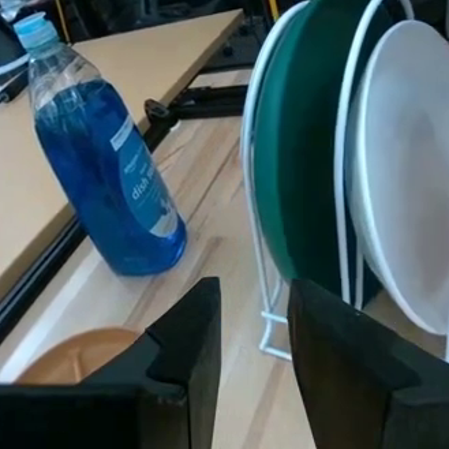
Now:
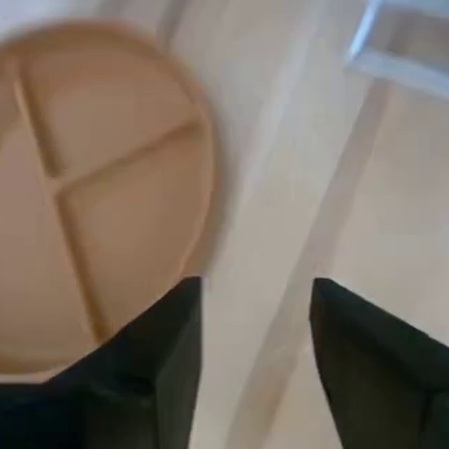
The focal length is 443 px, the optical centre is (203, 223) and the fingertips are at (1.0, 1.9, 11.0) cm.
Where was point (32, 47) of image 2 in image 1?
[86, 341]
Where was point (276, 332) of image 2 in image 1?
out of view
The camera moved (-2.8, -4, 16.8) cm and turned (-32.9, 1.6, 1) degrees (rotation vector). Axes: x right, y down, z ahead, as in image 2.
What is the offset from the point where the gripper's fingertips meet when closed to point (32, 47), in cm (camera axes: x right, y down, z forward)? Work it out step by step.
In image 1: (86, 341)
Lens distortion: small
With the camera's turn undone = (86, 341) rotated by (32.9, -1.6, -1) degrees = (70, 81)
Parallax in x = 70 - 32 = 38 px
Pixels from centre = 70 - 203 = -133 px
Depth = (focal length * move right - pixels from centre * move ahead) / parallax = (443 * (-2.8) - (-133) * 16.8) / 38 = (-1240.4 - (-2234.4)) / 38 = 994 / 38 = 26.2 cm
Right of the camera ≈ -10.2 cm
Down from the camera ≈ -10.5 cm
Offset = (right, down, depth) - fingertips = (-10.2, -10.5, 26.2) - (1.0, 1.9, 11.0) = (-11.2, -12.4, 15.2) cm
Between the fingers? no
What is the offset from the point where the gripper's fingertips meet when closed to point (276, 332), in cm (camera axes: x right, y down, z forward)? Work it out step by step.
In image 1: out of view, so can't triangulate
Depth by eye ≈ 19.8 cm
Right of the camera = (x - centre x) * depth / focal length = (276 - 203) * 19.8 / 443 = 3.3 cm
Down from the camera = (y - centre y) * depth / focal length = (332 - 223) * 19.8 / 443 = 4.9 cm
Offset = (right, down, depth) - fingertips = (3.3, 4.9, 19.8) - (1.0, 1.9, 11.0) = (2.3, 3.0, 8.8) cm
Between the fingers? no
